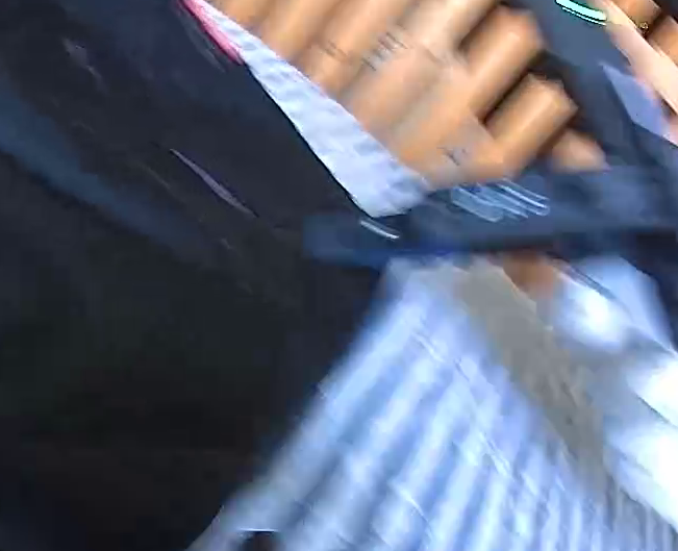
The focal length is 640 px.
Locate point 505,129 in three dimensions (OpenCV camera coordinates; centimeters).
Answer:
(14.3, -12.1, 51.5)

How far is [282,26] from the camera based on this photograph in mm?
558

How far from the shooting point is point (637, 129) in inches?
7.64

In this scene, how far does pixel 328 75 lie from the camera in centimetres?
55.6

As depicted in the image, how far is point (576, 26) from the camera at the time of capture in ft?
0.693

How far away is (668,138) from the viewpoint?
0.195 m

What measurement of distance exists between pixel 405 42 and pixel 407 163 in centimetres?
10.4

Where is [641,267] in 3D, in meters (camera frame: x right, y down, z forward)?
(0.097, -0.006, 0.189)

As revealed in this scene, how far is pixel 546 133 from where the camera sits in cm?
50.3

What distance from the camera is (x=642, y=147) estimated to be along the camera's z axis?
193 mm

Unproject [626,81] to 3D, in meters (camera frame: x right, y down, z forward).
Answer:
(0.103, -0.068, 0.200)

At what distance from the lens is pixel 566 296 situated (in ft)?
0.676

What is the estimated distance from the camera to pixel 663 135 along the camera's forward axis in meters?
0.194
